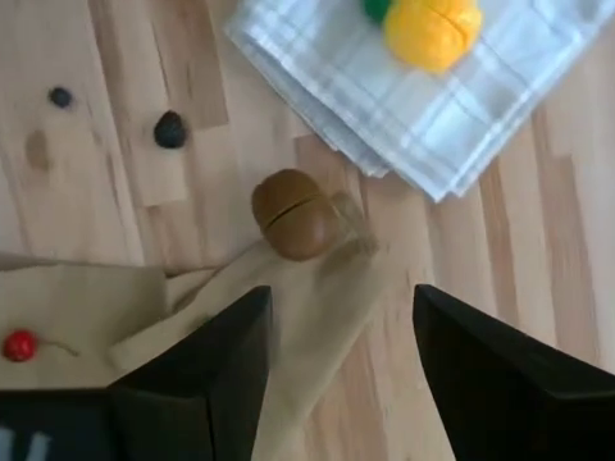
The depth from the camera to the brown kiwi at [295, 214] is 27.4cm.
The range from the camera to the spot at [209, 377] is 6.2cm.
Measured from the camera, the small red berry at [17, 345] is 32.4cm away.
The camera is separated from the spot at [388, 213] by 31.9cm.
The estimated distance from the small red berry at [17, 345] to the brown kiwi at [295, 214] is 24.7cm.
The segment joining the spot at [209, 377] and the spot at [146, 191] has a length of 28.8cm.
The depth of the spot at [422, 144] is 29.3cm.
